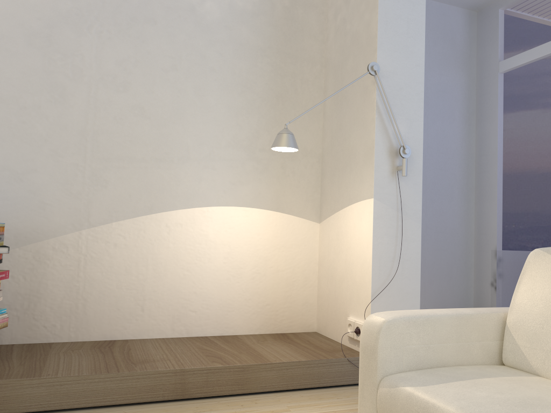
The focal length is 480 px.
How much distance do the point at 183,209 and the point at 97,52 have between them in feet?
3.68

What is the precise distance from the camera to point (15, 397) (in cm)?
212

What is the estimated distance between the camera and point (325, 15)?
3579 millimetres

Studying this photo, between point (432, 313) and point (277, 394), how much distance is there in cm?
110

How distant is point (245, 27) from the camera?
3.34m

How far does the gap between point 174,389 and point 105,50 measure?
207 cm

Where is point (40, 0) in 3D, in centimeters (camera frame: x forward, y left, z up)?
(288, 142, 125)

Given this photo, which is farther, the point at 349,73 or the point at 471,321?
the point at 349,73

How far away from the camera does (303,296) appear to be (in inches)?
134

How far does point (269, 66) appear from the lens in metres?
3.40

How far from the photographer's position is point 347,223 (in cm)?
310

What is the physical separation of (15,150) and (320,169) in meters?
1.98

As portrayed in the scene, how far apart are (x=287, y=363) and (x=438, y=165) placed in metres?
3.54

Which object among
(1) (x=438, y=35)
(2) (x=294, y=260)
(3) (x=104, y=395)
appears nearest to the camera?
(3) (x=104, y=395)

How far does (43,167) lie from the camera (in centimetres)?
285

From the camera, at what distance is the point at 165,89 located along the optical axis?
123 inches

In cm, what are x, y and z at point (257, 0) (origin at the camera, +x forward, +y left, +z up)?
(339, 13, 146)

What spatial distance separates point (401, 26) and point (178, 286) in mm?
2169

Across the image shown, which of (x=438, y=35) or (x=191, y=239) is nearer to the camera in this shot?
(x=191, y=239)

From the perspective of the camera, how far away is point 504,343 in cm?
187

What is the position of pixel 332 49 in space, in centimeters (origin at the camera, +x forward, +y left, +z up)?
(345, -41, 113)

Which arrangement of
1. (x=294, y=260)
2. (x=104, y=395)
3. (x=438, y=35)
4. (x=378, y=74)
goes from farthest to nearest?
(x=438, y=35) → (x=294, y=260) → (x=378, y=74) → (x=104, y=395)

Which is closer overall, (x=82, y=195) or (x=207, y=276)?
(x=82, y=195)
